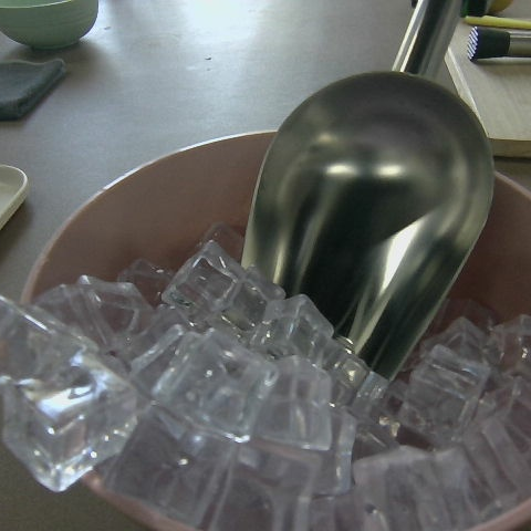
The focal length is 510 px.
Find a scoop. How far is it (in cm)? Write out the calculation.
Location: (373, 196)
Edge pixels: (296, 109), (482, 225)
Size in pixels = √((482 - 296)² + (225 - 109)²) = 219 px
Real size ≈ 8.8 cm
Depth = focal length · real size / size in pixels = 510 · 8.8 / 219 = 20.5 cm
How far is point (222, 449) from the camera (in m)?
0.134
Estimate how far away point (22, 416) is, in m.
0.139
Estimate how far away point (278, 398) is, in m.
0.145
